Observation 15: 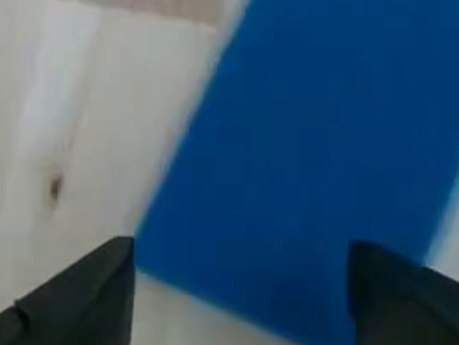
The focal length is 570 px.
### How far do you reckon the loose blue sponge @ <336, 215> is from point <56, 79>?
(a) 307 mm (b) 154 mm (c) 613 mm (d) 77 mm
d

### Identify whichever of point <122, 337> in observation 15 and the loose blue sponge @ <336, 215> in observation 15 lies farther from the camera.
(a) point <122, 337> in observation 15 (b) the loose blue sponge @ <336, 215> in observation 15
b

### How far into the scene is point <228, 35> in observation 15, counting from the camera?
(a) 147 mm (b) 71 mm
a

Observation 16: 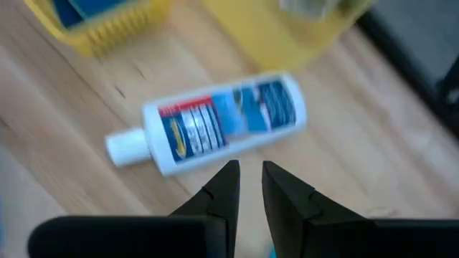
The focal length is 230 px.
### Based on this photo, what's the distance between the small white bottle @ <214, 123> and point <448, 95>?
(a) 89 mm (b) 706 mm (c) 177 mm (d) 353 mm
d

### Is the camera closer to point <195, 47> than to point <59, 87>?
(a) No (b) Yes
a

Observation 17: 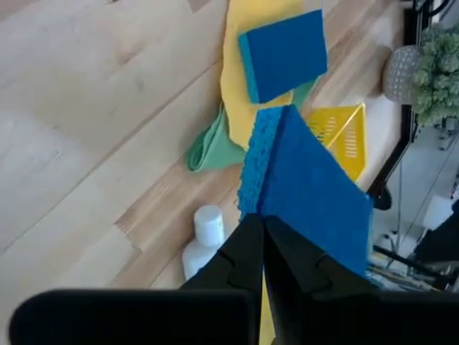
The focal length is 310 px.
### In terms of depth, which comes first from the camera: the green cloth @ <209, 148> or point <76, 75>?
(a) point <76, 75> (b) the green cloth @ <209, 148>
a

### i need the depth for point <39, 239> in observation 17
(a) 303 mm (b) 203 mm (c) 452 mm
b

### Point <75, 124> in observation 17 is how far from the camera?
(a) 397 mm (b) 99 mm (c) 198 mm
c

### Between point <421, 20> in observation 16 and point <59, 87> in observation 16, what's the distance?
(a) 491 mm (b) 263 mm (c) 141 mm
a

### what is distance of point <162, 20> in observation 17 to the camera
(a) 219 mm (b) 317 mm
a

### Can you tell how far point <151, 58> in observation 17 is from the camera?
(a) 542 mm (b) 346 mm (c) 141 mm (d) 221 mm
d

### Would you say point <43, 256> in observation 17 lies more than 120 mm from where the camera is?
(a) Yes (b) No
a

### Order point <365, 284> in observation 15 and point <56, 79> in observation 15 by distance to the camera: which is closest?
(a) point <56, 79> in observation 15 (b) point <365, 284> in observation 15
b

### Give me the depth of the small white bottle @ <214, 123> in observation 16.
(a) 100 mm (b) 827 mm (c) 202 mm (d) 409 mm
c

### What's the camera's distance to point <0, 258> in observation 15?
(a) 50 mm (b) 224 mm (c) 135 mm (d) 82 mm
c

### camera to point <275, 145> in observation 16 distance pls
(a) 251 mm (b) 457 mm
a

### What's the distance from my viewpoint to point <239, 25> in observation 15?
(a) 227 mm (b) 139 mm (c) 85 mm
b

